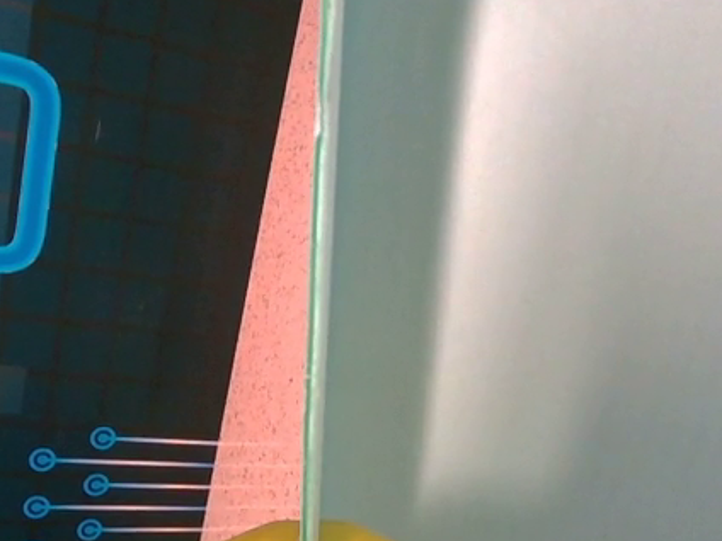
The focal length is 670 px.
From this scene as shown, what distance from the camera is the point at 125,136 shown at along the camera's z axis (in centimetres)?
42.1

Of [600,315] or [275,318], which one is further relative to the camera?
[275,318]

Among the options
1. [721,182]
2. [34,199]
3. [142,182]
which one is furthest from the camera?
[142,182]

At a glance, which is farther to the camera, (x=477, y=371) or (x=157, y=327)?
(x=157, y=327)

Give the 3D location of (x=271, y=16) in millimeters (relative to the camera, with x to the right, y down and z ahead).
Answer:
(-60, -168, 447)

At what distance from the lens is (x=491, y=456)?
0.163 m

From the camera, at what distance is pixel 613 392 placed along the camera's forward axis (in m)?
0.171

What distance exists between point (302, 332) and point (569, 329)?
0.753 feet

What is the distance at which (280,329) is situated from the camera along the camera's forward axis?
0.411m

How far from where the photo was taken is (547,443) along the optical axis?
0.168 metres

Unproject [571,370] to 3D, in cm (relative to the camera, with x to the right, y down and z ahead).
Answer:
(5.2, 2.5, 16.9)

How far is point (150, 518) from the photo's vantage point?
478 millimetres

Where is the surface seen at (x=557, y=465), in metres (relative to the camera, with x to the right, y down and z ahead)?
(0.049, 0.049, 0.168)

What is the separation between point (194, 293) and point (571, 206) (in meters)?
0.339

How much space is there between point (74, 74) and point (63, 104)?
0.064 ft

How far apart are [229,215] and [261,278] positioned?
0.050m

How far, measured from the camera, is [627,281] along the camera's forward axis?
16.8 cm

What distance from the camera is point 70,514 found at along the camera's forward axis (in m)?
0.451

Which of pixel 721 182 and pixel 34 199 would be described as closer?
pixel 721 182

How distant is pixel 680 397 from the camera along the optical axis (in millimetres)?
168

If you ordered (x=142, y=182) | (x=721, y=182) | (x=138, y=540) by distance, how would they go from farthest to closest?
(x=138, y=540)
(x=142, y=182)
(x=721, y=182)

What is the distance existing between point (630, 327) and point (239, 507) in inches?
13.23

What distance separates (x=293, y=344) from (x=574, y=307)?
0.794 ft
